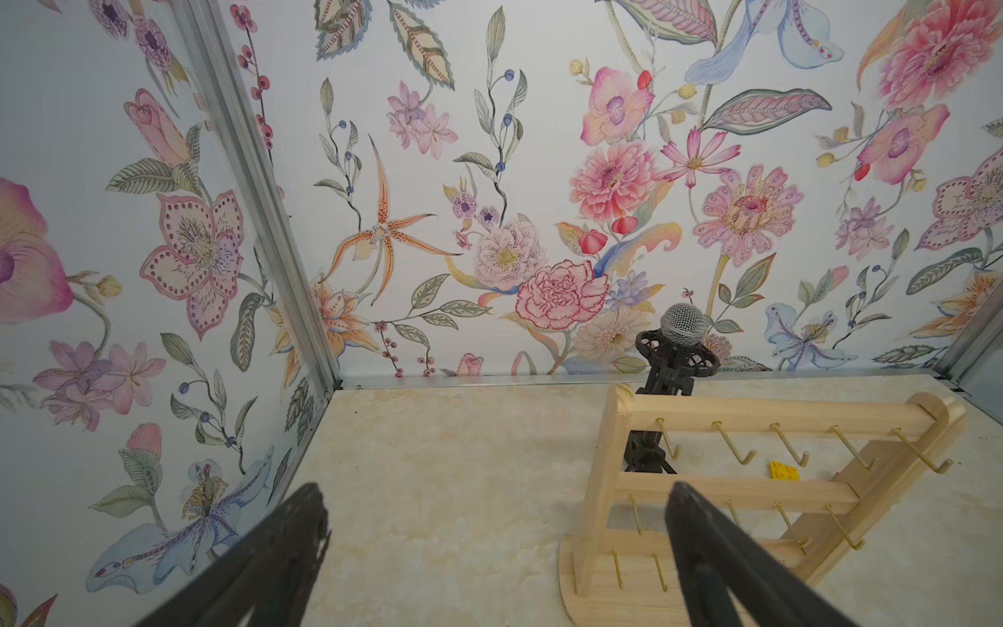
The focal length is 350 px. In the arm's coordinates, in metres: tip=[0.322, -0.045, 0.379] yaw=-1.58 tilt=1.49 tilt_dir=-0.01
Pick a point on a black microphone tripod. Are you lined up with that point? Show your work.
Black microphone tripod: pixel (677, 362)
Going straight down, the gripper lands: below the image
Gap right in the image ≈ 0.216 m
Gap up in the image ≈ 0.276 m
Image right, in the arm's axes = (cos(yaw), sin(yaw)) = (cos(-1.58), sin(-1.58)) = (-0.009, -1.000)
Image up, in the arm's axes = (-sin(yaw), cos(yaw)) = (1.000, -0.009)
Move = gap right × image right + gap up × image up = 0.216 × (-0.009, -1.000) + 0.276 × (1.000, -0.009) = (0.274, -0.218) m
New position = tip + move = (0.322, -0.045) + (0.274, -0.218) = (0.596, -0.263) m
Length of the move = √(0.274² + (-0.218)²) = 0.350 m
Lined up (within 0.02 m)? 0.350 ≥ 0.02, so no
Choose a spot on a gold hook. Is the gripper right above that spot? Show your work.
Gold hook: pixel (715, 423)
Going straight down, the gripper lands: below the image
Gap right in the image ≈ 0.155 m
Gap up in the image ≈ 0.118 m
Image right, in the arm's axes = (cos(yaw), sin(yaw)) = (cos(-1.58), sin(-1.58)) = (-0.009, -1.000)
Image up, in the arm's axes = (-sin(yaw), cos(yaw)) = (1.000, -0.009)
Move = gap right × image right + gap up × image up = 0.155 × (-0.009, -1.000) + 0.118 × (1.000, -0.009) = (0.117, -0.156) m
New position = tip + move = (0.322, -0.045) + (0.117, -0.156) = (0.439, -0.201) m
Length of the move = √(0.117² + (-0.156)²) = 0.195 m
Lined up (within 0.02 m)? 0.195 ≥ 0.02, so no
